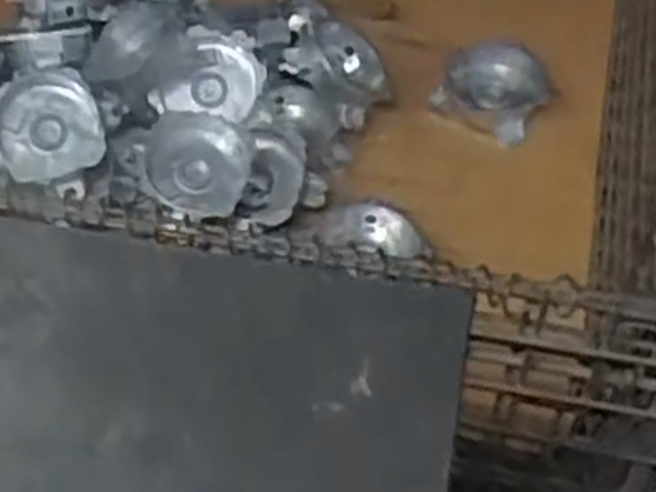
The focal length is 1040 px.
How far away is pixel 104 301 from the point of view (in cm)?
41.0

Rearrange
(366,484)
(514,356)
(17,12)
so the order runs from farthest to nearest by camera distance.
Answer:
(17,12) > (514,356) > (366,484)

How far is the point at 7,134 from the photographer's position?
1.209m

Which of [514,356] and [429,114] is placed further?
[429,114]

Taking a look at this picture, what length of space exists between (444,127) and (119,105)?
416 millimetres

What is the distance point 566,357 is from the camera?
0.822 meters

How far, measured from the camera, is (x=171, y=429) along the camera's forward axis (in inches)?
14.78

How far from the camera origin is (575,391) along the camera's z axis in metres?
0.835

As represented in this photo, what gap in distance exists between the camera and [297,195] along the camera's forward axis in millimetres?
1242

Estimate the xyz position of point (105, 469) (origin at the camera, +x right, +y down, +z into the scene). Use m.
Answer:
(-0.081, 0.081, 0.366)

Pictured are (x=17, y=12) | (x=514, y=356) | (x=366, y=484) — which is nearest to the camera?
(x=366, y=484)

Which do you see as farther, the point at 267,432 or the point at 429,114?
the point at 429,114

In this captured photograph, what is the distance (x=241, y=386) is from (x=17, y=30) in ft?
3.379

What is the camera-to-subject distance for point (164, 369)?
39.3 centimetres

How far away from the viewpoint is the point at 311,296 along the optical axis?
0.414m

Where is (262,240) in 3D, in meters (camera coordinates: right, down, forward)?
(-0.051, -0.003, 0.793)

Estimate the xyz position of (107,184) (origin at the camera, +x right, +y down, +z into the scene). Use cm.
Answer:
(-26.6, -7.4, 123.3)

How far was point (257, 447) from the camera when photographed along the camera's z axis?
374 millimetres

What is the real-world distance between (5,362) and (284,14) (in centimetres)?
106.1

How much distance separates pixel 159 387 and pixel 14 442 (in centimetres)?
5.7

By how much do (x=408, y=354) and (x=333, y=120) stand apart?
0.951 metres

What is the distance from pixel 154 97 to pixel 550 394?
66.9 centimetres

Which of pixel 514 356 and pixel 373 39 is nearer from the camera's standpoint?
pixel 514 356
